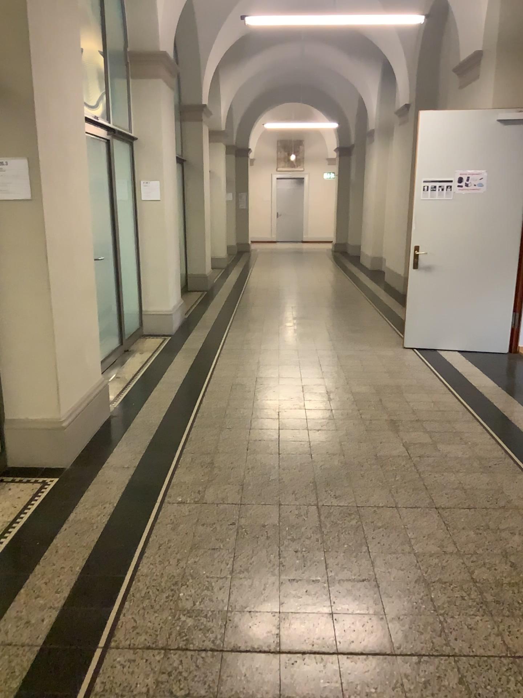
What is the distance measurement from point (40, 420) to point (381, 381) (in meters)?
2.81

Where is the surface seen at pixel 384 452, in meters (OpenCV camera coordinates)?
(0.77, 0.69, 3.60)

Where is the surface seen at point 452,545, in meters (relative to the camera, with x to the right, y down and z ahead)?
(0.87, 0.92, 2.62)

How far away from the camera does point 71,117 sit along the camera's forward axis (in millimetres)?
3268

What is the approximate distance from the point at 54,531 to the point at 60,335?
114cm

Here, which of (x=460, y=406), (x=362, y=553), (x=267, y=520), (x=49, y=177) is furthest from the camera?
(x=460, y=406)

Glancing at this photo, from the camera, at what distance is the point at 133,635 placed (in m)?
2.09

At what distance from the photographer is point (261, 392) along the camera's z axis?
4.72m

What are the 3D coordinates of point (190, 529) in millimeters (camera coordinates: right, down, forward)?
(-332, 892, 2758)

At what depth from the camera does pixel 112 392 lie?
4.30m

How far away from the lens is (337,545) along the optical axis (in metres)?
2.63

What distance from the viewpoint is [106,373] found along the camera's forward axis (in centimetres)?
455

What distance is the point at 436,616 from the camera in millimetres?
2182

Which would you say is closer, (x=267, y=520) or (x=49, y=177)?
(x=267, y=520)

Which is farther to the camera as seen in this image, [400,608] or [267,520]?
[267,520]

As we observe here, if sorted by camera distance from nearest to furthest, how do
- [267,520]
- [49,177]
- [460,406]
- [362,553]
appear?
[362,553]
[267,520]
[49,177]
[460,406]

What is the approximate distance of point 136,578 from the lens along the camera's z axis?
2395 millimetres

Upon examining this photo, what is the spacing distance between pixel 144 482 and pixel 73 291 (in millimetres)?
1210

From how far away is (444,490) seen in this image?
311cm

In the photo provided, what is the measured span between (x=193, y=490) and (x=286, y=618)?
1080 mm

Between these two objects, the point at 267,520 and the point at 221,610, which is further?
the point at 267,520

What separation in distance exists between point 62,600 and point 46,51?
2.69 meters

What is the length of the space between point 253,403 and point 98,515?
1.81m
